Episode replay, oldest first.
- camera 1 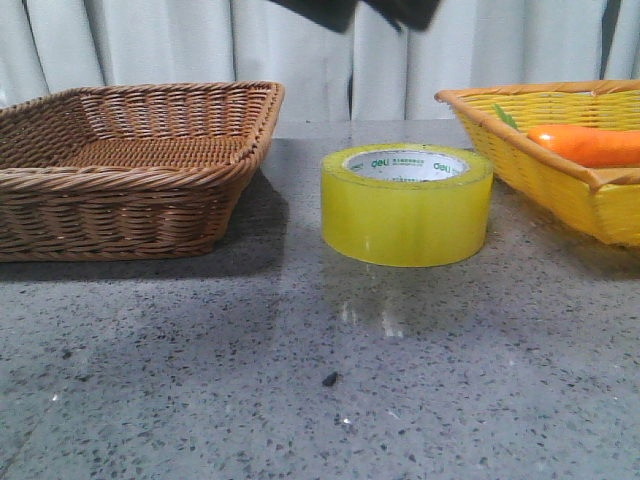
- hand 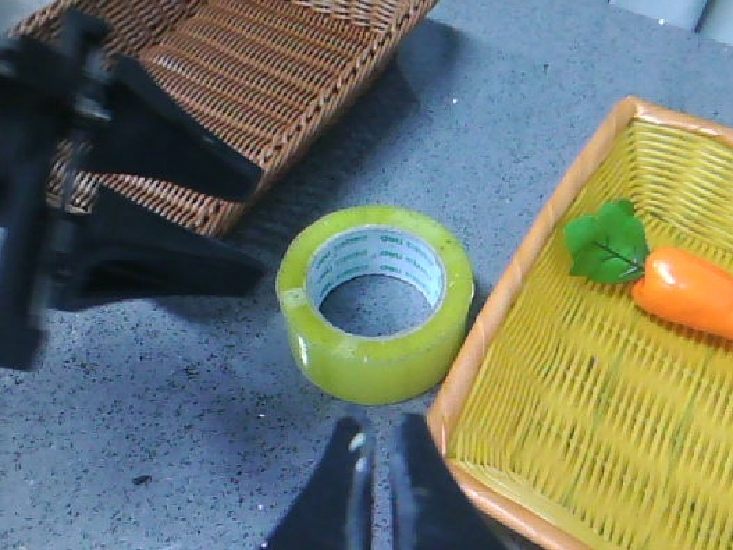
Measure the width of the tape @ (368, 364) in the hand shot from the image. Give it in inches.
That'd be about 4.2 inches.
